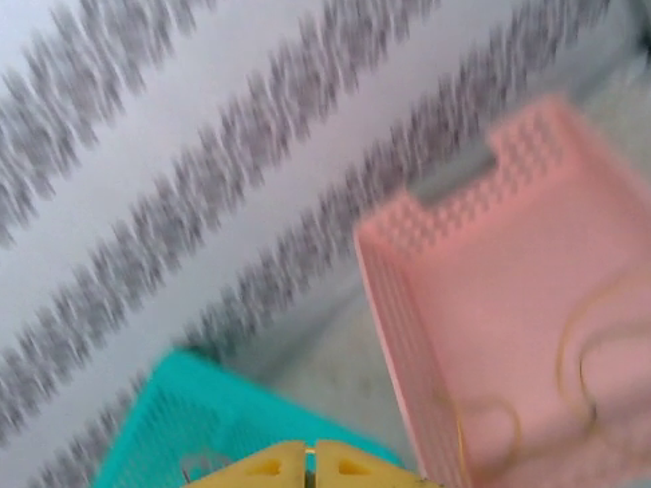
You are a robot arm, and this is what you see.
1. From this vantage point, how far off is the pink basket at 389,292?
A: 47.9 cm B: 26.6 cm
A
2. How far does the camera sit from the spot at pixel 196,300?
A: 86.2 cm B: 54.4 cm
B
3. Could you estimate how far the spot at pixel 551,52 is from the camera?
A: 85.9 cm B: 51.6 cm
B
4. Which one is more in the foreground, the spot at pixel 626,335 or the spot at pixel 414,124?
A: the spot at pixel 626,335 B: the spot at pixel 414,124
A
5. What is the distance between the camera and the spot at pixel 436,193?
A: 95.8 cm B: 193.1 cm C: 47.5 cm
C
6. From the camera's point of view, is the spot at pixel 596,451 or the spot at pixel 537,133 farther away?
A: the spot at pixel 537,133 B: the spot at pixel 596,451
A
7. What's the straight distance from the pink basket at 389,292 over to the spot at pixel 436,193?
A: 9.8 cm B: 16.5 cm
A
